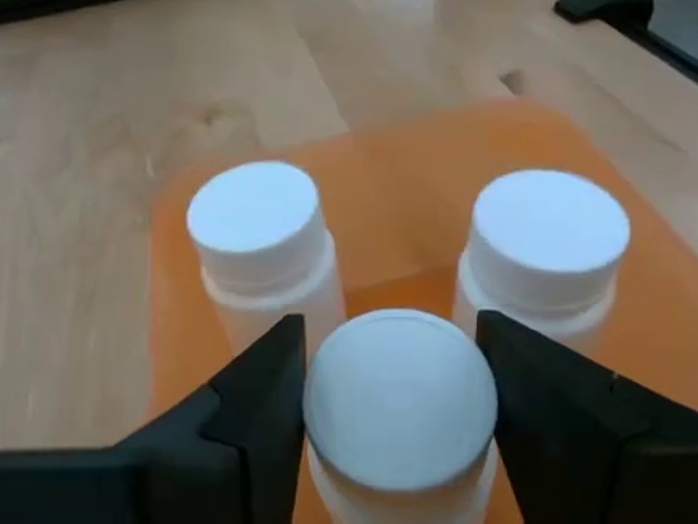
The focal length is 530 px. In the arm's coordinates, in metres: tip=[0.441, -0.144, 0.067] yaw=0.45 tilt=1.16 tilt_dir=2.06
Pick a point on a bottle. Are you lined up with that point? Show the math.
Bottle: pixel (399, 400)
Going straight down, the gripper lands at: (387, 329)
Error right in the image ≈ 0.001 m
Error up in the image ≈ -0.023 m
Image right, in the arm's axes = (cos(yaw), sin(yaw)) = (cos(0.45), sin(0.45)) = (0.900, 0.435)
Image up, in the arm's axes = (-sin(yaw), cos(yaw)) = (-0.435, 0.900)
Move = error right × image right + error up × image up = 0.001 × (0.900, 0.435) + (-0.023) × (-0.435, 0.900) = (0.011, -0.020) m
Goal = tip + move = (0.441, -0.144) + (0.011, -0.020) = (0.452, -0.164) m
Length of the move = √(0.011² + (-0.020)²) = 0.023 m
Lined up (within 0.02 m)? 0.023 ≥ 0.02, so no
